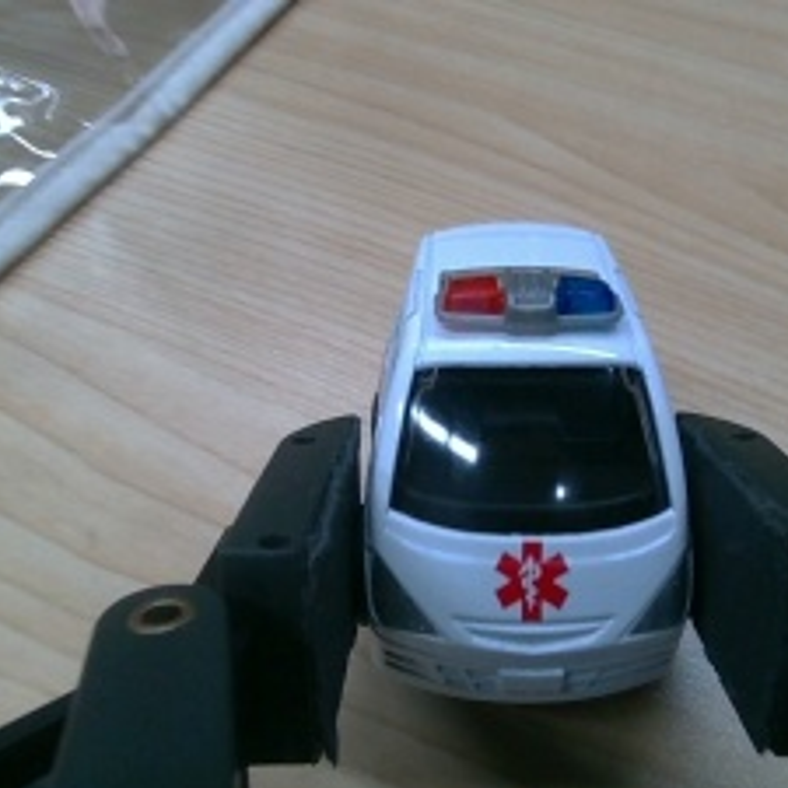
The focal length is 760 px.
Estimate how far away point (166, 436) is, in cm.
13.6
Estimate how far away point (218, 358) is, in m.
0.146
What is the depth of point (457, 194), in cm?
17.2
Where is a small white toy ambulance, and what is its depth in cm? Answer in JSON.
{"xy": [527, 436], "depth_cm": 8.4}
